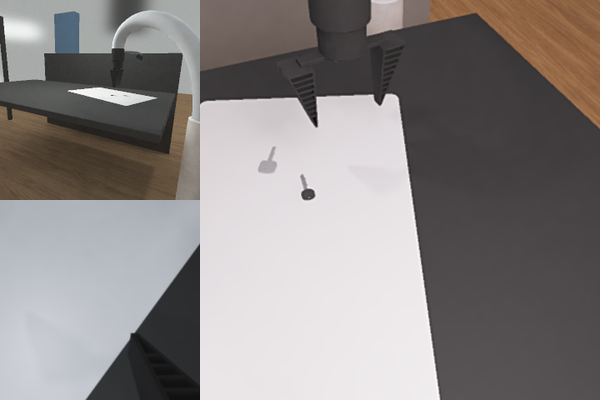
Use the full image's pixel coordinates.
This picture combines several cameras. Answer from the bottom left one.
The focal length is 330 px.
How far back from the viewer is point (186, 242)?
0.254 metres

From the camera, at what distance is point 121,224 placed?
0.791 feet

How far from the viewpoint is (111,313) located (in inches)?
10.89

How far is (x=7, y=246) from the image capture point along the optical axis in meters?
0.237

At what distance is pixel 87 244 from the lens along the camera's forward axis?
0.245 meters
